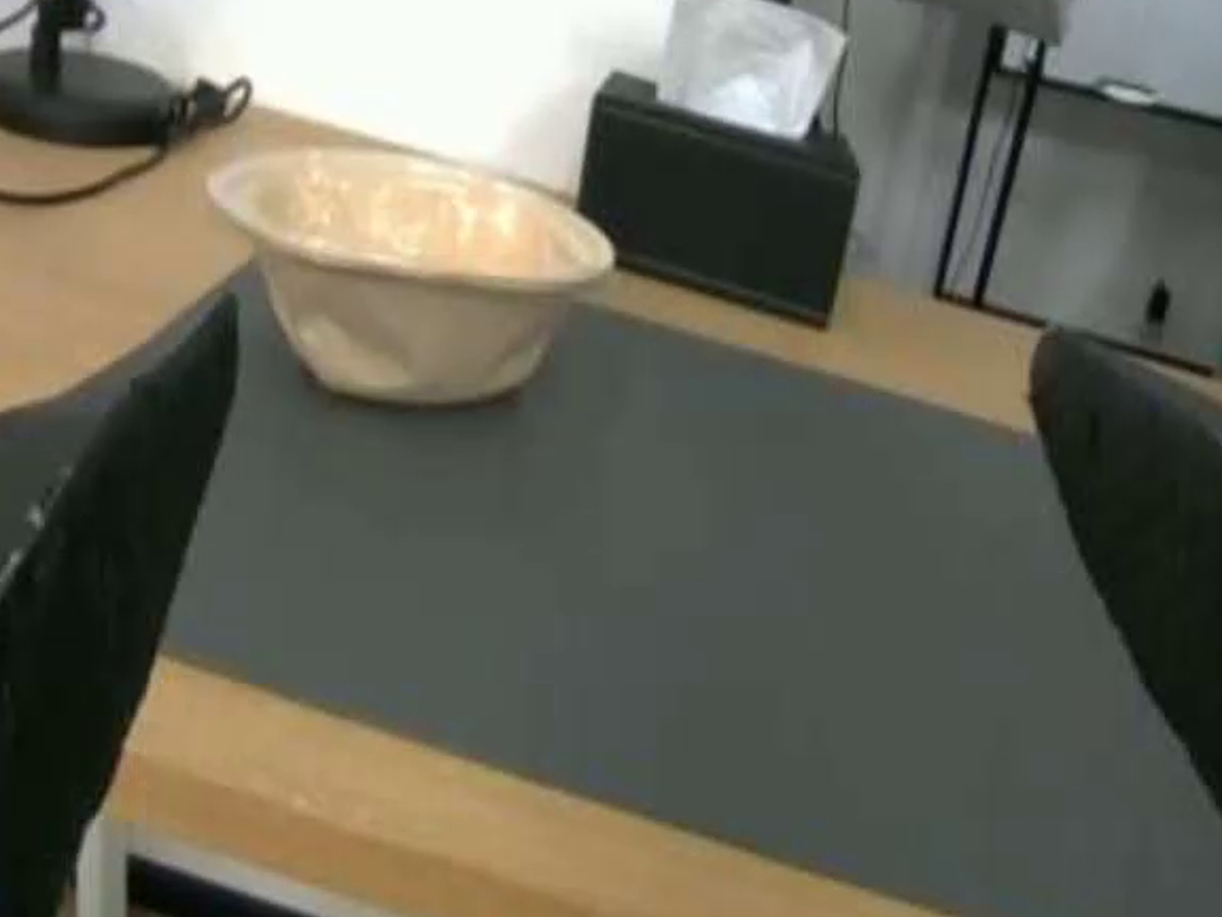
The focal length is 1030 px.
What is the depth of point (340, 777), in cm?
33.0
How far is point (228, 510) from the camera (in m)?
0.427
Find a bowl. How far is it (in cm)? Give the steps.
Pixel: (412, 270)
Opposite edges: (253, 262), (582, 298)
Span in pixels = sqrt((582 - 253)^2 + (298 - 262)^2) = 331 px
Actual span ≈ 16.2 cm
Distance from the camera = focal length * actual span / span in pixels = 1030 * 16.2 / 331 = 50.4 cm
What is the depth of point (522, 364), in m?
0.550
